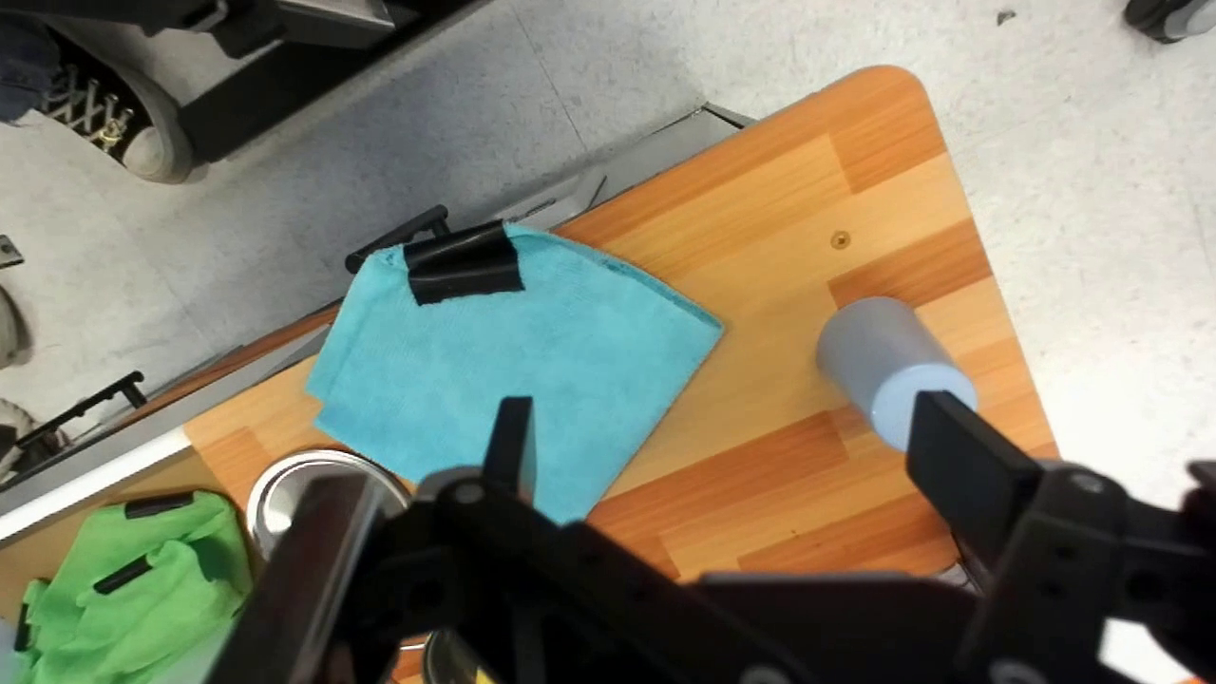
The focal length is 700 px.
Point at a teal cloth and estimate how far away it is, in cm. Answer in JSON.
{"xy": [593, 343], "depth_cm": 32.9}
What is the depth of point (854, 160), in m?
0.306
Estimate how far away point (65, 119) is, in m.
0.856
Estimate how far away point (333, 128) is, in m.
0.925
